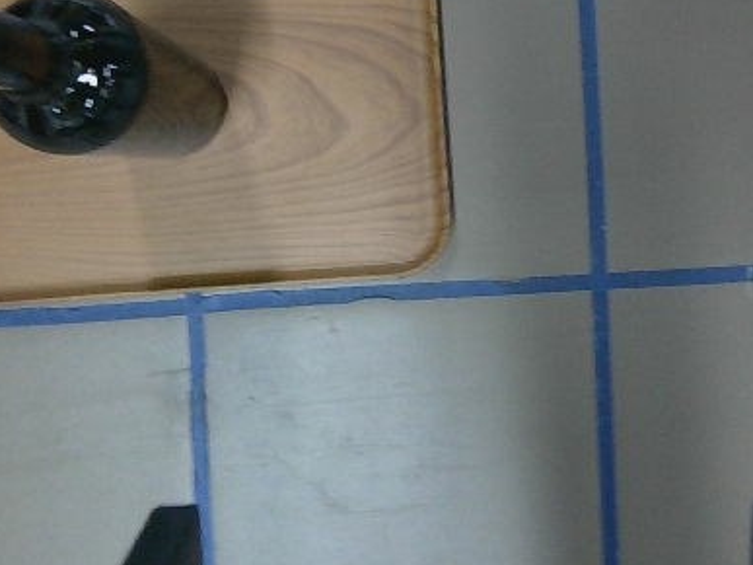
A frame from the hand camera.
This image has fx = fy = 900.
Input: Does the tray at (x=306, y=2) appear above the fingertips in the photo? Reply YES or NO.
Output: YES.
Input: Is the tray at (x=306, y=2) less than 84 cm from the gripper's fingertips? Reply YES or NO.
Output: YES.
